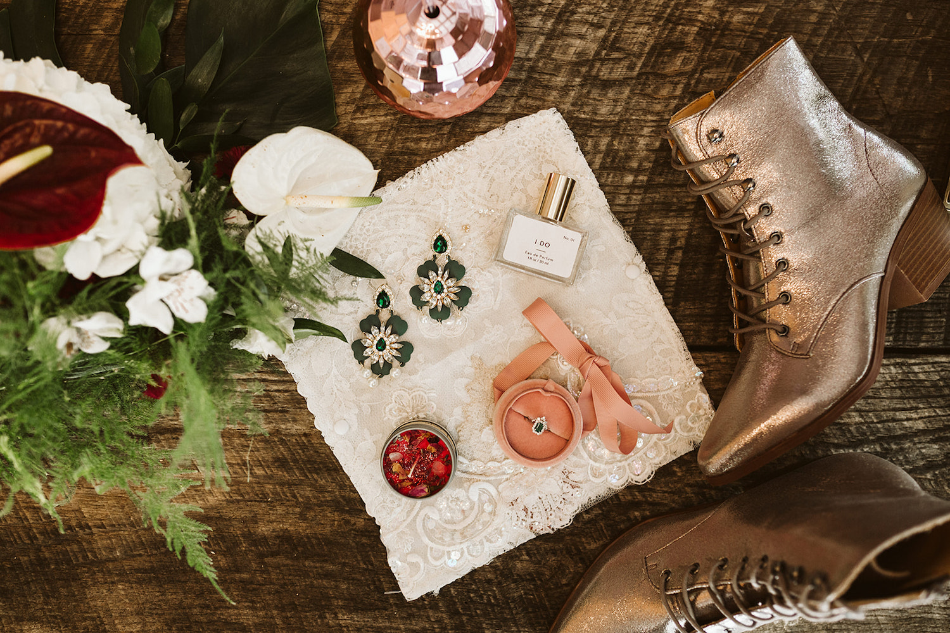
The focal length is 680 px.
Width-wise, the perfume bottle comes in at 2.1 inches.
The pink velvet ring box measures 2.2 inches across.
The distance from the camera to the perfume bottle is 17.2 inches.
